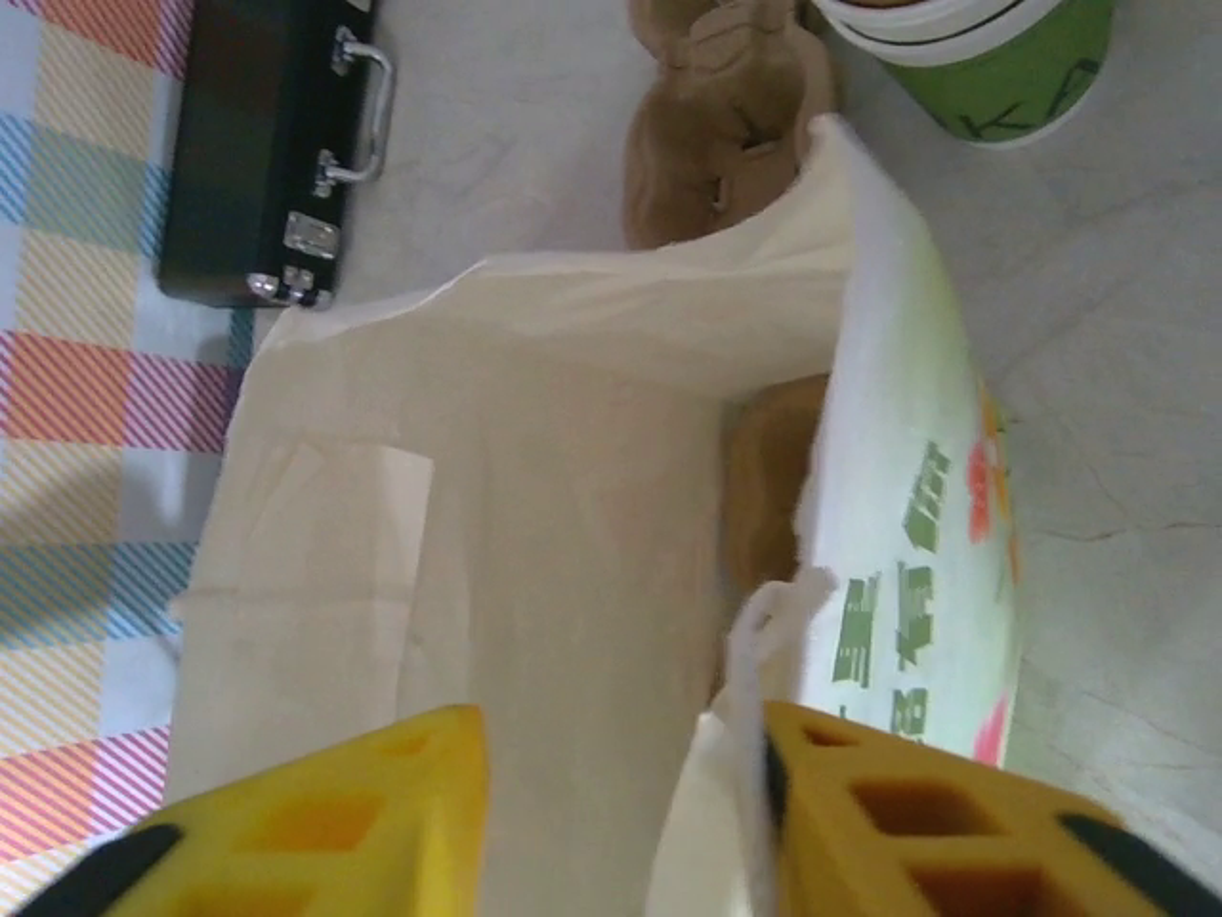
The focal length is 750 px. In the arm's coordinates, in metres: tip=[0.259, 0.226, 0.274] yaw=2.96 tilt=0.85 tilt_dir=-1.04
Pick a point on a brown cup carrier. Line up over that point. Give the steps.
Brown cup carrier: at (718, 142)
Going straight down, the gripper lands at: (1002, 619)
Gap right in the picture ≈ -0.105 m
Gap up in the picture ≈ 0.232 m
Picture right, in the arm's axes = (cos(yaw), sin(yaw)) = (cos(2.96), sin(2.96)) = (-0.984, 0.181)
Picture up, in the arm's axes = (-sin(yaw), cos(yaw)) = (-0.181, -0.984)
Move = gap right × picture right + gap up × picture up = -0.105 × (-0.984, 0.181) + 0.232 × (-0.181, -0.984) = (0.061, -0.247) m
Target = tip + move = (0.259, 0.226) + (0.061, -0.247) = (0.320, -0.021) m
Length of the move = √(0.061² + (-0.247)²) = 0.254 m
Lined up to begin with (within 0.02 m)? 0.254 ≥ 0.02, so no
